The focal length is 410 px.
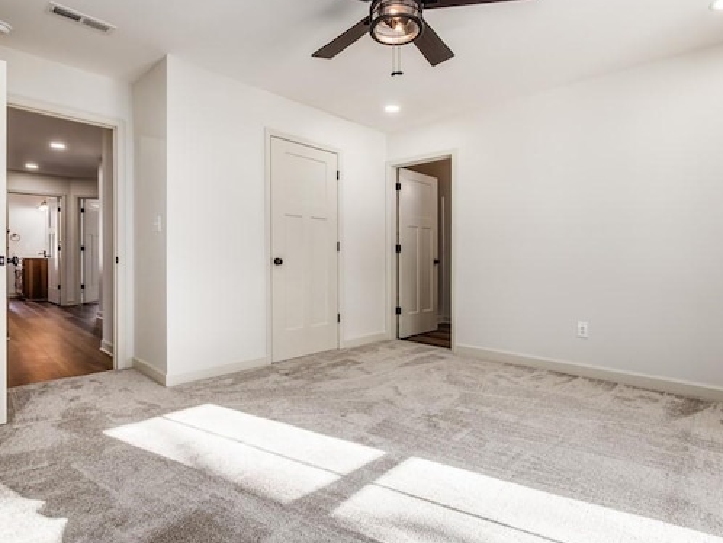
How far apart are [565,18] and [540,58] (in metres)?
0.55

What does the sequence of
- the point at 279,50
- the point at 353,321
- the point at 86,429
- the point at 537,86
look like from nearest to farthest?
1. the point at 86,429
2. the point at 279,50
3. the point at 537,86
4. the point at 353,321

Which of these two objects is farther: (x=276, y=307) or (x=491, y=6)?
(x=276, y=307)

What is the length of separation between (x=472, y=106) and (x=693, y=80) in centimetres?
173

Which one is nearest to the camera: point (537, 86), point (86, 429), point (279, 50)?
point (86, 429)

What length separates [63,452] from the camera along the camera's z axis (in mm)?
2070

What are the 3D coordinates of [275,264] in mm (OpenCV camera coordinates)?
(-811, -63, 3866)

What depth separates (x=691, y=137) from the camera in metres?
2.99

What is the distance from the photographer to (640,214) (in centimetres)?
321

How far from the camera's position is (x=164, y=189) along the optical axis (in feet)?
10.4

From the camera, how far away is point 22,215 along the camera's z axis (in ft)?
32.9

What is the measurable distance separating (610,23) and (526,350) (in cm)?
262

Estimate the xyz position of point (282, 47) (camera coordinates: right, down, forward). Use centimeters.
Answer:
(-57, -161, 295)

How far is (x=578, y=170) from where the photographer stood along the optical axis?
11.6 ft

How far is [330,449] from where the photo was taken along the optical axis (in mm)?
2150

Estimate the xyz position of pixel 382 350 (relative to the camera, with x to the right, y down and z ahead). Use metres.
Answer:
(0.23, 0.86, 4.47)

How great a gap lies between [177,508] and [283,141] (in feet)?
10.4

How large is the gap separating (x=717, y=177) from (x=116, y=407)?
4393 millimetres

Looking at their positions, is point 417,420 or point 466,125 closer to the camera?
point 417,420

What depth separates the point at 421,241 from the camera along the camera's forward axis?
5.51m

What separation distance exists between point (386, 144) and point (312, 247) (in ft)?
5.71

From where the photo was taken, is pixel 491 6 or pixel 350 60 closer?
pixel 491 6

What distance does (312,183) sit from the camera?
4.21 meters
